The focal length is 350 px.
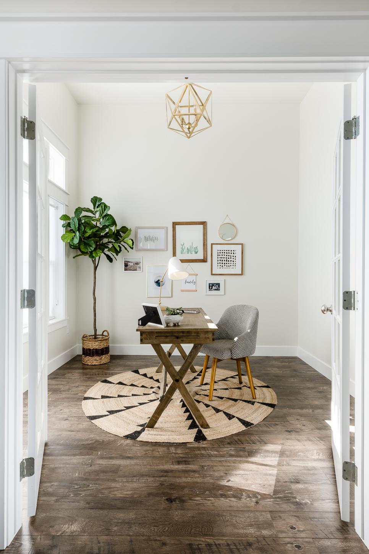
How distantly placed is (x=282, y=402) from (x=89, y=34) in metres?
3.03

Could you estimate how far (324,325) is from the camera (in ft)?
13.5

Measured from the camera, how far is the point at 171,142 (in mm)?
5004

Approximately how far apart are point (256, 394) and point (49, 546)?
7.25ft

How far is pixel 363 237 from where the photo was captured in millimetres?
1523

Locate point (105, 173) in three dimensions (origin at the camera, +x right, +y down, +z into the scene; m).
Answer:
(-1.16, -1.52, 5.06)

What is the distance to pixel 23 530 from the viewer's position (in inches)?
62.3

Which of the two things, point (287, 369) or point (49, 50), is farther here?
point (287, 369)

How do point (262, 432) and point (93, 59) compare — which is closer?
point (93, 59)

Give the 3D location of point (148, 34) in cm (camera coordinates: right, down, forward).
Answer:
(-15, -101, 144)

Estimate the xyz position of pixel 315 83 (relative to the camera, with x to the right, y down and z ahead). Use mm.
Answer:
(1672, -2463, 4402)

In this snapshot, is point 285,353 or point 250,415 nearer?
point 250,415

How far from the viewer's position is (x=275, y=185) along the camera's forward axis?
4996mm

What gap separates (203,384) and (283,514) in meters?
1.91

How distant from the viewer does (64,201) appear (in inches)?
183

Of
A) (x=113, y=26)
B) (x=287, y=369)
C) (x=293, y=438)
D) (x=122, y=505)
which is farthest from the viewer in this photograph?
(x=287, y=369)

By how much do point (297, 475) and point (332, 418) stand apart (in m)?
0.46

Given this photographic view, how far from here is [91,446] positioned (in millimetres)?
2350

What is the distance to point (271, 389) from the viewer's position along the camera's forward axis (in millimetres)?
3488

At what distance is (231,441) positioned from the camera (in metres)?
2.42

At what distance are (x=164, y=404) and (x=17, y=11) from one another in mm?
2417

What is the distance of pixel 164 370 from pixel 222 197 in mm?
2791

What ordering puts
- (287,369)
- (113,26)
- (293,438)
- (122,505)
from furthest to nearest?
(287,369) → (293,438) → (122,505) → (113,26)
